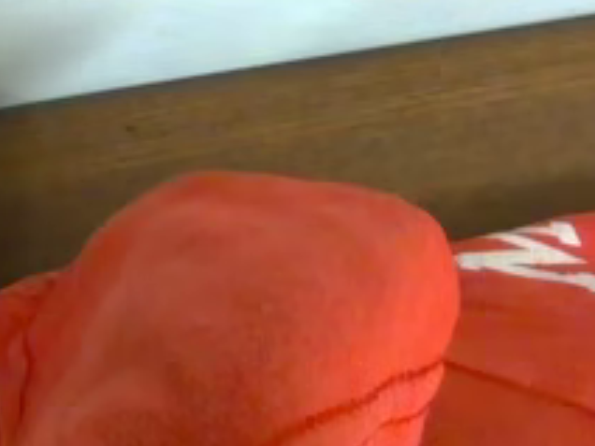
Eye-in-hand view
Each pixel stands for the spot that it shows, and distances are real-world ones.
dist the spot at pixel x=526, y=77 to the spot at pixel x=366, y=51: 2 inches
measured depth of the spot at pixel x=565, y=130: 12 inches
depth of the spot at pixel x=138, y=82: 13 inches
